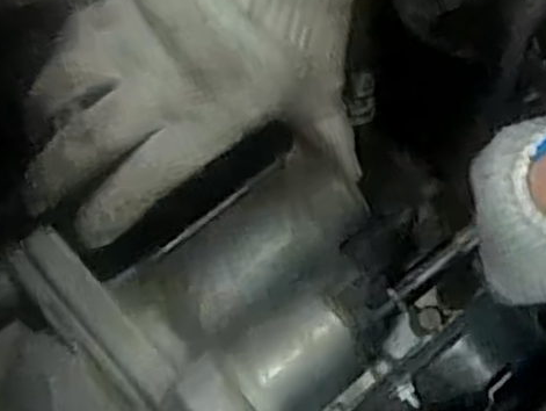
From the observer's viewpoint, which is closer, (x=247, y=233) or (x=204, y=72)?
(x=204, y=72)

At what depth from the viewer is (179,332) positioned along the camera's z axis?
40.5 cm

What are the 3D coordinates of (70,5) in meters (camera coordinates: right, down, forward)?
(-0.104, -0.102, 0.472)

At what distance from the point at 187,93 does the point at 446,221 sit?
184 millimetres

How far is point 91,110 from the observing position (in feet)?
1.279

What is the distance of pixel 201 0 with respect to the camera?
1.262 ft

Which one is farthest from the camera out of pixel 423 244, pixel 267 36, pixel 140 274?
pixel 423 244

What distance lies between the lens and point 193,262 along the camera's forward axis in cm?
42.7

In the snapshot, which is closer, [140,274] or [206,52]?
[206,52]

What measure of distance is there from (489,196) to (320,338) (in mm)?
96

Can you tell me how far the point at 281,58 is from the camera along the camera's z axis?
385 millimetres

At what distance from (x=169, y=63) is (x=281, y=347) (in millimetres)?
131

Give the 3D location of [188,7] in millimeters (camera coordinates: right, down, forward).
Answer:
(-36, -84, 387)

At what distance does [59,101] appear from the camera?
1.342ft

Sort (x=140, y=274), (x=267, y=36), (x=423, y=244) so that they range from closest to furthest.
(x=267, y=36), (x=140, y=274), (x=423, y=244)

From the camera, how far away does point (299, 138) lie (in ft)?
1.455

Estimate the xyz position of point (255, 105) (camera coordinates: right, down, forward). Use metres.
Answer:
(-0.007, -0.043, 0.389)

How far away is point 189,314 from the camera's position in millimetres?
411

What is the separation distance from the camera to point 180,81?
38.7 centimetres

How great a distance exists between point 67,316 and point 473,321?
21.6cm

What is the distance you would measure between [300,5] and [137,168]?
100mm

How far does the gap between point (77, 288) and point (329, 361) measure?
11.7 cm

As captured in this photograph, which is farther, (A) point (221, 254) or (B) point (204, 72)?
(A) point (221, 254)
